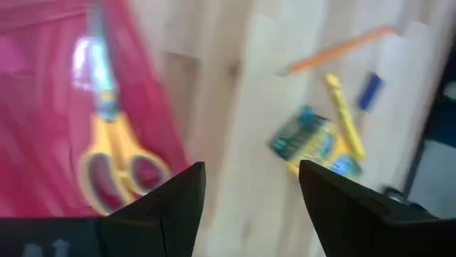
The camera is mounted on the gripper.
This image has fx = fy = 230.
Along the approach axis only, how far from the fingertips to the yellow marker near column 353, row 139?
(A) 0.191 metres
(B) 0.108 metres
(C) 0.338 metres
A
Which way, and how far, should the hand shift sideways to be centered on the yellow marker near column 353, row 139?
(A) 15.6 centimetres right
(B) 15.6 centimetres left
A
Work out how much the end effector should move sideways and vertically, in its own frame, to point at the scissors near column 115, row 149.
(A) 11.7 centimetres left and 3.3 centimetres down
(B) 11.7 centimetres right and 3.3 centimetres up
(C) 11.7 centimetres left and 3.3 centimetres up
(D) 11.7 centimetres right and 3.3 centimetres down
A
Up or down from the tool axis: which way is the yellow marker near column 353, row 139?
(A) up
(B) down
B
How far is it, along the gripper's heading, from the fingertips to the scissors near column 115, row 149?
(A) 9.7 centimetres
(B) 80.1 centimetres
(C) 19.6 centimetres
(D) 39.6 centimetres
A
